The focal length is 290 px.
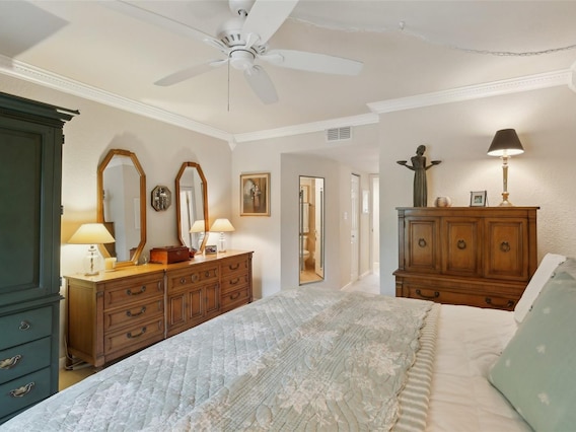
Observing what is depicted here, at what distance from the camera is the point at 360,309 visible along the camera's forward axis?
5.47 ft

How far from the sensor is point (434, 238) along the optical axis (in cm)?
252

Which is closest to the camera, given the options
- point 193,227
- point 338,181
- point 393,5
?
point 393,5

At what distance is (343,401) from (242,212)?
148 inches

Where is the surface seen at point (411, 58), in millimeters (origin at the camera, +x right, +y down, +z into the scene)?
(945, -1208, 2211)

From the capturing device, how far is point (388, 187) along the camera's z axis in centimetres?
319

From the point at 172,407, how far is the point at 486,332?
136cm

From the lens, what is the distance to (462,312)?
5.41 ft

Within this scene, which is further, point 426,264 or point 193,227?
point 193,227

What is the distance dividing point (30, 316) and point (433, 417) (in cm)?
220

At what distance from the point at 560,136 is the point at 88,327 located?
4.30 metres

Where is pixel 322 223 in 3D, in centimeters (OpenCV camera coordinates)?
(56, 12, 466)

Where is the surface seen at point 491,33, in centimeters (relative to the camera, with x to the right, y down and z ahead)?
(135, -121, 191)

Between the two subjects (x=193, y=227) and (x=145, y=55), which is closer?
(x=145, y=55)

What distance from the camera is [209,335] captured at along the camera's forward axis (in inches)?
52.1

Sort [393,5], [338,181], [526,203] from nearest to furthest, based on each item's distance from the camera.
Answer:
[393,5] < [526,203] < [338,181]

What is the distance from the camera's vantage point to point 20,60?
7.47 feet

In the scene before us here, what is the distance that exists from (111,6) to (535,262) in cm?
303

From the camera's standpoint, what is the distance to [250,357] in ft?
3.62

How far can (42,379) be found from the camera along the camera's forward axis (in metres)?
1.84

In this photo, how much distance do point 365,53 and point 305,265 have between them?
3.35 metres

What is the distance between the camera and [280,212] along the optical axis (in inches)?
166

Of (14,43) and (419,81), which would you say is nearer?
(14,43)
